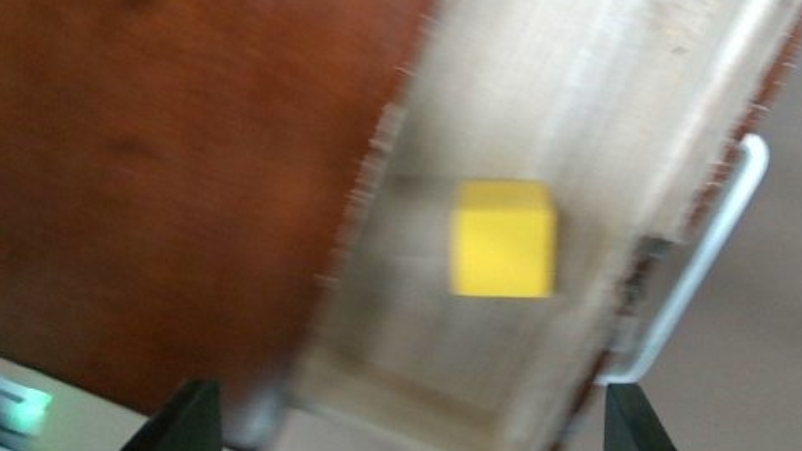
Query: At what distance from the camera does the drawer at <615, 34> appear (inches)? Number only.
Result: 14.0
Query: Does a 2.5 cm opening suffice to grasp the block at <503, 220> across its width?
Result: nope
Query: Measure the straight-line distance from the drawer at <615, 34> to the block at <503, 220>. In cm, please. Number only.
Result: 11.9
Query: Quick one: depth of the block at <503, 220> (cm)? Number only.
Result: 33.2
